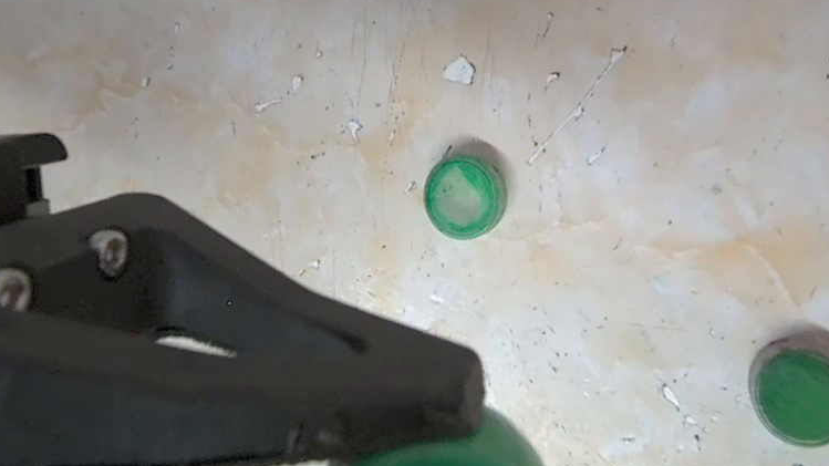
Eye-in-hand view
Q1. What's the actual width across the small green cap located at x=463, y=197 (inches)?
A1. 1.3

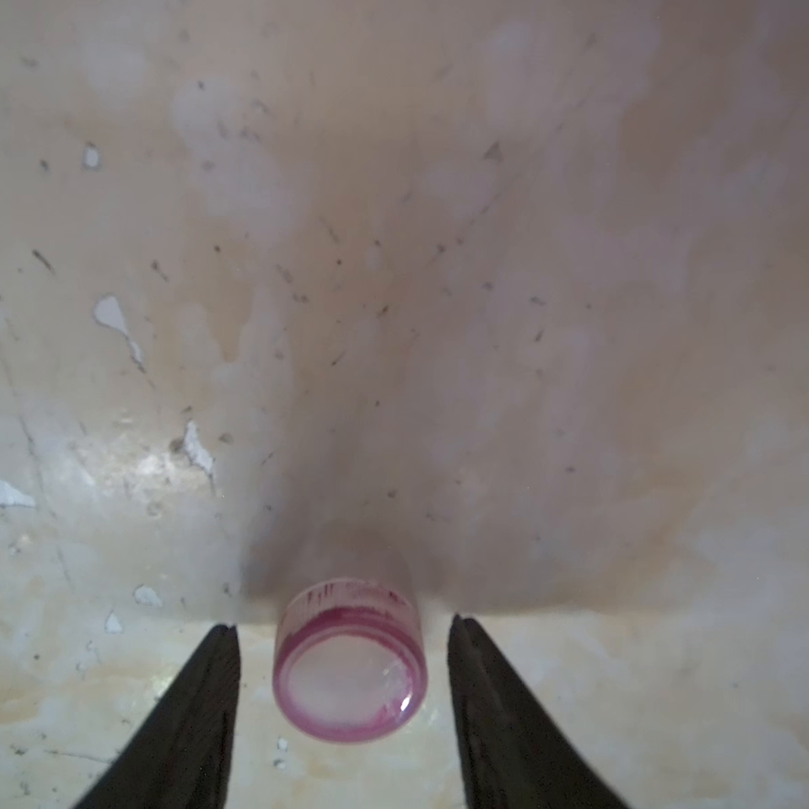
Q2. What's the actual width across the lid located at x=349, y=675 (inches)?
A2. 1.2

